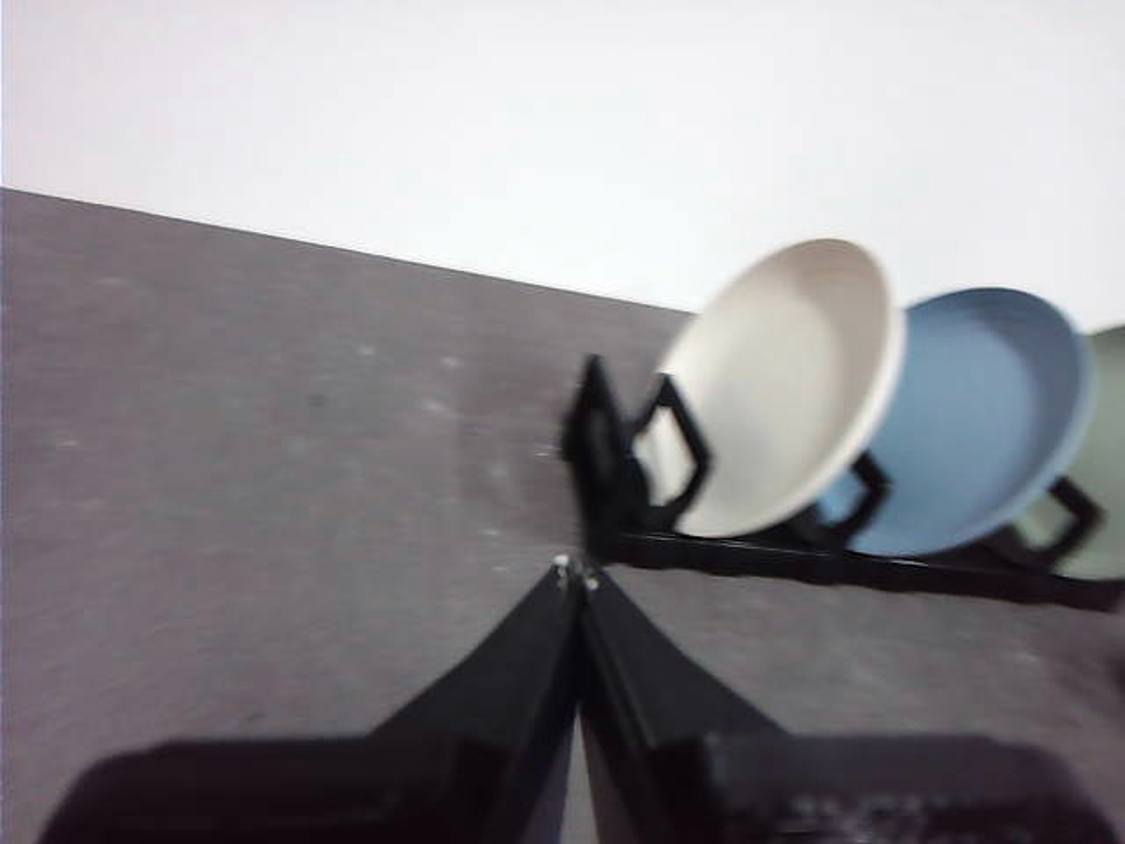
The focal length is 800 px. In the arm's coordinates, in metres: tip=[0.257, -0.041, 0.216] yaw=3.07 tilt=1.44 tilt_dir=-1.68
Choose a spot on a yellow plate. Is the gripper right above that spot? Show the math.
Yellow plate: pixel (783, 387)
Going straight down, the gripper lands: below the picture
Offset right in the picture ≈ 0.164 m
Offset up in the picture ≈ 0.360 m
Picture right, in the arm's axes = (cos(yaw), sin(yaw)) = (cos(3.07), sin(3.07)) = (-0.997, 0.072)
Picture up, in the arm's axes = (-sin(yaw), cos(yaw)) = (-0.072, -0.997)
Move = offset right * picture right + offset up * picture up = 0.164 * (-0.997, 0.072) + 0.360 * (-0.072, -0.997) = (-0.189, -0.347) m
New position = tip + move = (0.257, -0.041) + (-0.189, -0.347) = (0.068, -0.388) m
Length of the move = sqrt((-0.189)^2 + (-0.347)^2) = 0.395 m
Lined up (within 0.02 m)? 0.395 >= 0.02, so no
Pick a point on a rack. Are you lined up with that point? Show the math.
Rack: pixel (844, 560)
Going straight down, the gripper lands: below the picture
Offset right in the picture ≈ 0.221 m
Offset up in the picture ≈ 0.297 m
Picture right, in the arm's axes = (cos(yaw), sin(yaw)) = (cos(3.07), sin(3.07)) = (-0.997, 0.072)
Picture up, in the arm's axes = (-sin(yaw), cos(yaw)) = (-0.072, -0.997)
Move = offset right * picture right + offset up * picture up = 0.221 * (-0.997, 0.072) + 0.297 * (-0.072, -0.997) = (-0.242, -0.280) m
New position = tip + move = (0.257, -0.041) + (-0.242, -0.280) = (0.015, -0.321) m
Length of the move = sqrt((-0.242)^2 + (-0.280)^2) = 0.370 m
Lined up (within 0.02 m)? 0.370 >= 0.02, so no
